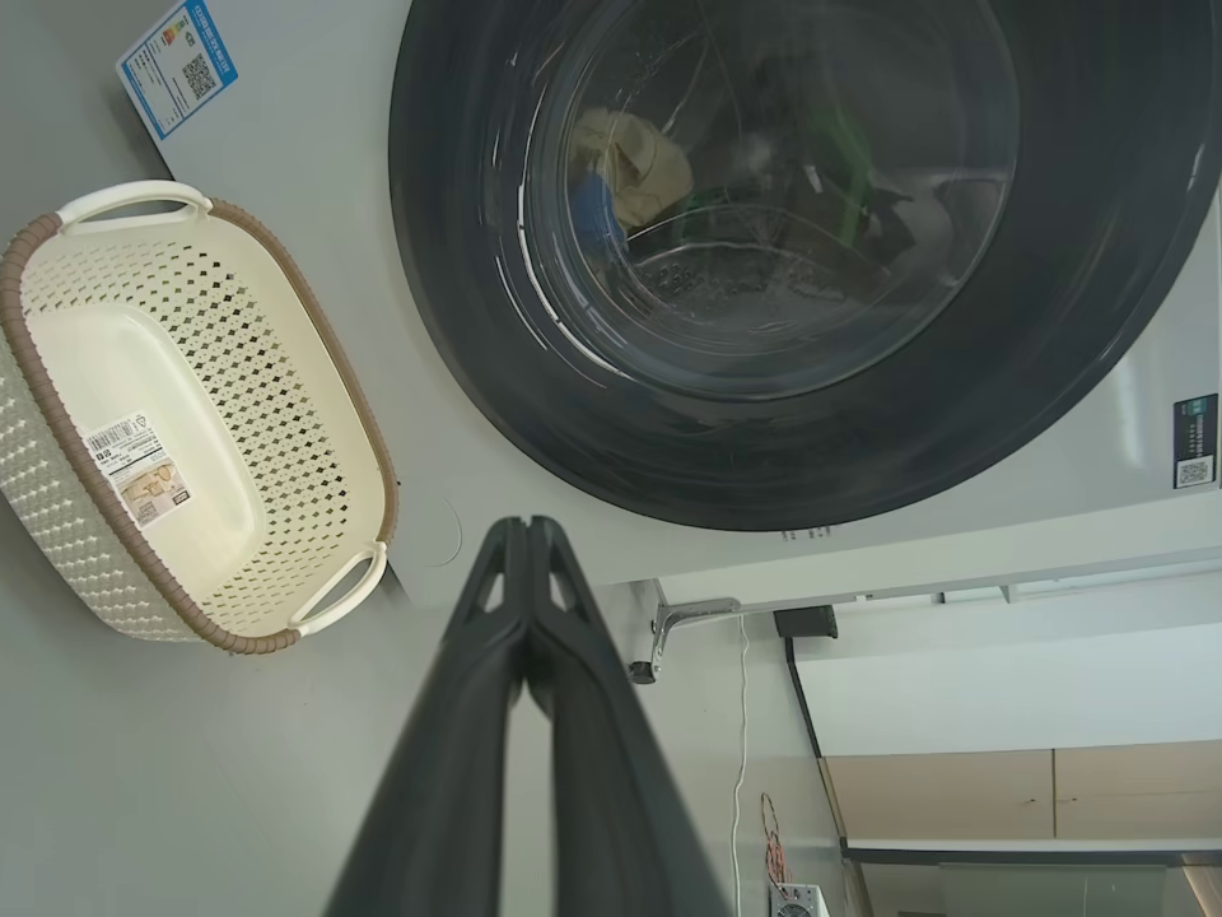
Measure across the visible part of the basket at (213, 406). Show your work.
True size ≈ 23.6 cm
Endpoints: (14, 508), (335, 344)
Apparent size = √((335 − 14)² + (508 − 344)²) = 360 px
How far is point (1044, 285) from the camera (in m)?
0.352
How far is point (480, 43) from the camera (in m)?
0.395
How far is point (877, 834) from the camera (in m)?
3.888
